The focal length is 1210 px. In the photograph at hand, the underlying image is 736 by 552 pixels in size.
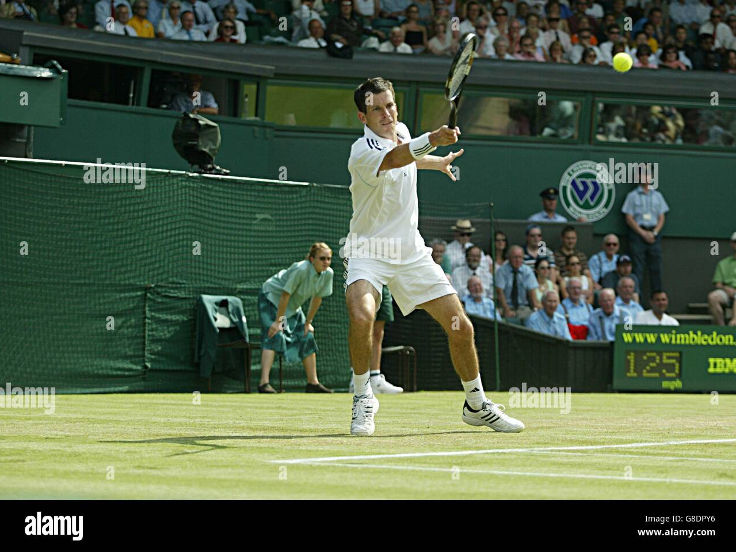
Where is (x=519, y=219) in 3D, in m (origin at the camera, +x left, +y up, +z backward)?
(-2.86, 1.07, -22.70)

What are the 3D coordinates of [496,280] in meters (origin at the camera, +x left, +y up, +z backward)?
(-1.98, -0.06, -18.61)

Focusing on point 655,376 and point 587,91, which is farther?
point 587,91

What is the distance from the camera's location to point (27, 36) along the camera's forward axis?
17.1 metres

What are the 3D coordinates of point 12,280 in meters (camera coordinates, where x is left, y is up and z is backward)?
(4.06, -0.05, -13.75)

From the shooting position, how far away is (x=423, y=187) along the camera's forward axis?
22248 mm

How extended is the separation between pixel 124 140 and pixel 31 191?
4666 millimetres

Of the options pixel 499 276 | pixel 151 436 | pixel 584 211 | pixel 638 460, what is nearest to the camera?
pixel 638 460

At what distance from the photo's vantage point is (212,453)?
21.7ft

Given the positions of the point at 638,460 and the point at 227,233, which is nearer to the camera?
the point at 638,460

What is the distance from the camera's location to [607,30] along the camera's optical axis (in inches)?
913

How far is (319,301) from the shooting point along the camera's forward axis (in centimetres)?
1478

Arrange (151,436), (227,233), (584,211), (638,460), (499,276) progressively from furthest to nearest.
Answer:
(584,211) → (499,276) → (227,233) → (151,436) → (638,460)

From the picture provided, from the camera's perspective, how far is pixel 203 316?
15058 mm

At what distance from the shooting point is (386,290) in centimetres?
1544

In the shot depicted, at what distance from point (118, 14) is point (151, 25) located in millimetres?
683

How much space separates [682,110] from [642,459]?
59.5 ft

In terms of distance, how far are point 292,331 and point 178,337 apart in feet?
4.76

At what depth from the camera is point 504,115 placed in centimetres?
2275

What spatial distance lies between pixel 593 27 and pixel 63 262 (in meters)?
12.8

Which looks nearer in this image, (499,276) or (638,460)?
(638,460)

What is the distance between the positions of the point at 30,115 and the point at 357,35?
764 cm

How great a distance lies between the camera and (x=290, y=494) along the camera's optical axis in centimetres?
490
